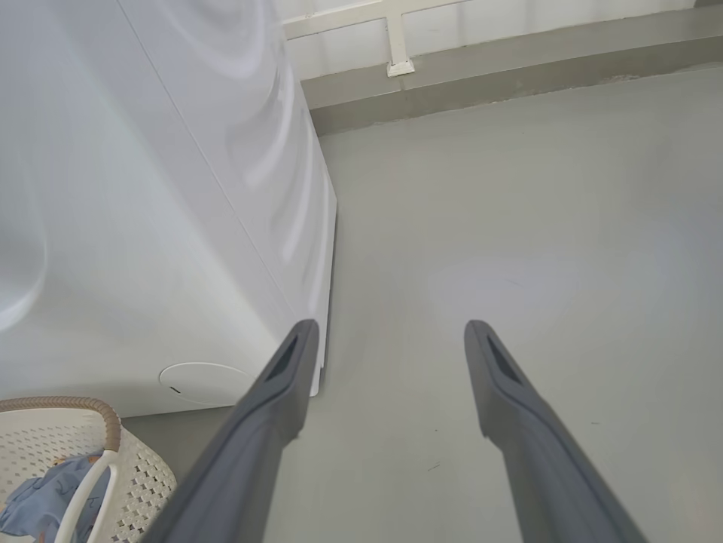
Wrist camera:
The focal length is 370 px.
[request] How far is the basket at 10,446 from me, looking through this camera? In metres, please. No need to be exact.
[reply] About 0.44 metres.
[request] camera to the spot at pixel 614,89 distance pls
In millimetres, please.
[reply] Estimated at 769 millimetres.
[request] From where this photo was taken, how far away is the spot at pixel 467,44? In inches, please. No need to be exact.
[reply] Maybe 37 inches.
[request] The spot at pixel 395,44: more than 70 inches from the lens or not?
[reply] Nope.
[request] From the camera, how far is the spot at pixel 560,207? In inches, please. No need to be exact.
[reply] 23 inches or so.
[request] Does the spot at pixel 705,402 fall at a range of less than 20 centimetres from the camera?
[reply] Nope.
